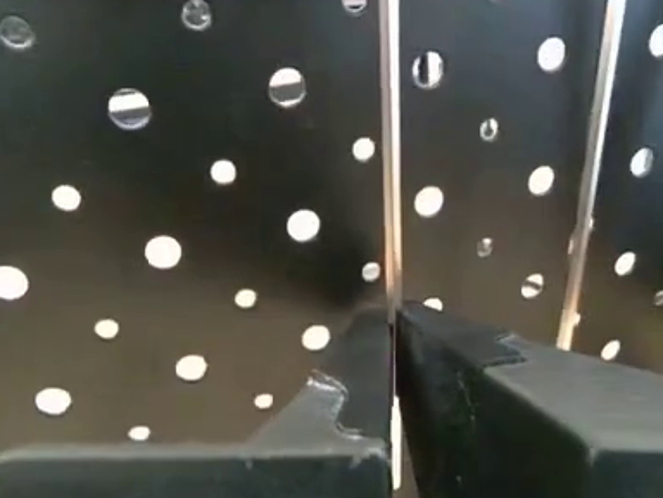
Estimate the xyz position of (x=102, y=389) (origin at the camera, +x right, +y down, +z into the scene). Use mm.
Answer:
(-43, 26, 106)

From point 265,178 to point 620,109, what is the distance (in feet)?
0.259

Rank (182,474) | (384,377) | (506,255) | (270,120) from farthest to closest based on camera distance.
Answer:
1. (506,255)
2. (270,120)
3. (384,377)
4. (182,474)

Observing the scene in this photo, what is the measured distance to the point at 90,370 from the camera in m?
0.104

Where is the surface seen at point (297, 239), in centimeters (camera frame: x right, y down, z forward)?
(-0.6, -0.2, 10.6)

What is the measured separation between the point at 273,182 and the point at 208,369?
1.55 inches

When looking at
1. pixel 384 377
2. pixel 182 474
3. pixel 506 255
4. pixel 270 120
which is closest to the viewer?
pixel 182 474

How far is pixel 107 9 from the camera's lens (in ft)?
0.270

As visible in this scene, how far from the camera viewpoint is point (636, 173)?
0.127m

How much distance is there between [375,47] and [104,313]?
67 mm

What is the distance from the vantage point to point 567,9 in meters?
0.105

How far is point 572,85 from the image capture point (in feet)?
0.368

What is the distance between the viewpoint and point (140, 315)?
103mm

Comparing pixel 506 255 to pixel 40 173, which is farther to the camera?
pixel 506 255

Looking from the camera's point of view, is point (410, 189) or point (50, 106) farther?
point (410, 189)

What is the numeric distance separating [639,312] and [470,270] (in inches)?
2.30

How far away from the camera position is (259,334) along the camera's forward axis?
111 millimetres

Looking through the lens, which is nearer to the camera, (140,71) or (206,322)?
(140,71)

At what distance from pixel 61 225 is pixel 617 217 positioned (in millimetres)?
119

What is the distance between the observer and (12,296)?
95 mm

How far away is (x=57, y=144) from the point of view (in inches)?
3.45

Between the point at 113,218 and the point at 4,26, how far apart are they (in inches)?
1.26

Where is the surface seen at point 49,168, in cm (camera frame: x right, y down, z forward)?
(-4.4, -1.3, 8.9)
